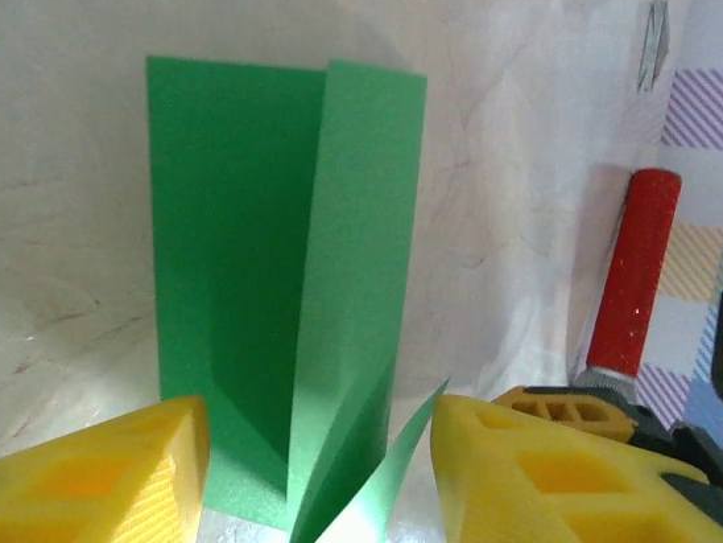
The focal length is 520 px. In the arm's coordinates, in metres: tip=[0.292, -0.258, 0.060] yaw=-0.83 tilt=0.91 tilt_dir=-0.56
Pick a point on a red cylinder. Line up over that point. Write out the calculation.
Red cylinder: pixel (632, 266)
Where the gripper would land: (209, 371)
Gap right in the image ≈ 0.439 m
Gap up in the image ≈ -0.086 m, after correcting for the viewing angle (in raw pixels, the point is above the landing spot)
Image right, in the arm's axes = (cos(yaw), sin(yaw)) = (cos(-0.83), sin(-0.83)) = (0.675, -0.738)
Image up, in the arm's axes = (-sin(yaw), cos(yaw)) = (0.738, 0.675)
Move = gap right × image right + gap up × image up = 0.439 × (0.675, -0.738) + (-0.086) × (0.738, 0.675) = (0.233, -0.382) m
New position = tip + move = (0.292, -0.258) + (0.233, -0.382) = (0.525, -0.640) m
Distance to move = √(0.233² + (-0.382)²) = 0.447 m
Lined up already (within 0.02 m)? 0.447 ≥ 0.02, so no
